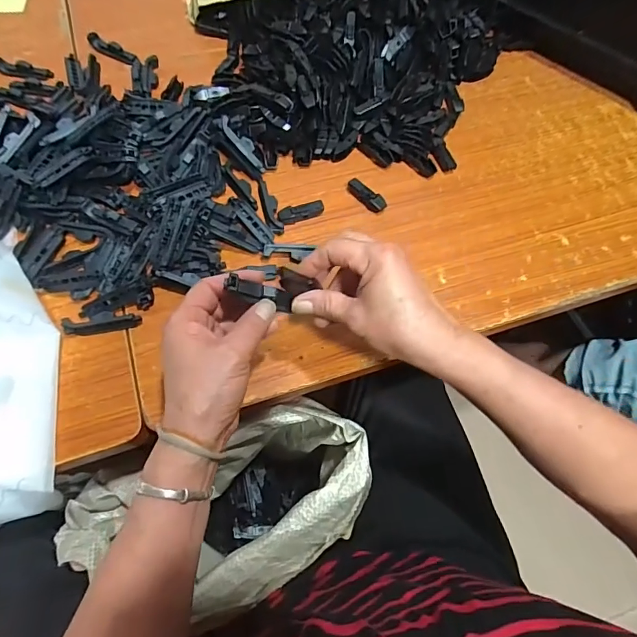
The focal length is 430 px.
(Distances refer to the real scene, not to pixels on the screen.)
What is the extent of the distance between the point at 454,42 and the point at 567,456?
550 millimetres

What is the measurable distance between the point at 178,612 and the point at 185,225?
33.7 cm

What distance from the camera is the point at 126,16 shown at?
2.062 ft

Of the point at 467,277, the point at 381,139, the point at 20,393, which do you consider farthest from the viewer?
the point at 381,139

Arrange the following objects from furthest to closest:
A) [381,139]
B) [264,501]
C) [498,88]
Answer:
[264,501], [498,88], [381,139]

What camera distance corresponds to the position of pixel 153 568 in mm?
272

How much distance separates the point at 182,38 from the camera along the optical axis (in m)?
0.62

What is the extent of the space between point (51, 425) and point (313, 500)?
0.26m

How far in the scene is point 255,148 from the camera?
522mm

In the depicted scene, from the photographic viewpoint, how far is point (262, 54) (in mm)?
582

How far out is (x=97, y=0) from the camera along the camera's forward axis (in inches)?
24.96

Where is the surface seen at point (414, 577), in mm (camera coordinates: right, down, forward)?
(77, 208, 345)

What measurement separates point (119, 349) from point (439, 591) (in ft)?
1.14

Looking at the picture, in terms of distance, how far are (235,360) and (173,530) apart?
118 mm

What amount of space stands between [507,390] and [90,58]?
643 millimetres

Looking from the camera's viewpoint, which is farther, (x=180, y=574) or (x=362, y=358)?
(x=362, y=358)

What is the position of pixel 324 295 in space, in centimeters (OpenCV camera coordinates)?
(0.5, -1.8, 33.8)

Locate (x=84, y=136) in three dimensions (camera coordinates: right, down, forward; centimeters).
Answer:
(-26.9, -20.9, 49.4)

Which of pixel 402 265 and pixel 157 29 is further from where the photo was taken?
pixel 157 29

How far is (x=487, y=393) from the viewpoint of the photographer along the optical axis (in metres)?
0.30

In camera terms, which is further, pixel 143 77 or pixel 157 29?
pixel 157 29

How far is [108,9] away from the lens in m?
0.63

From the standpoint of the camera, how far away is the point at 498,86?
59.8 centimetres
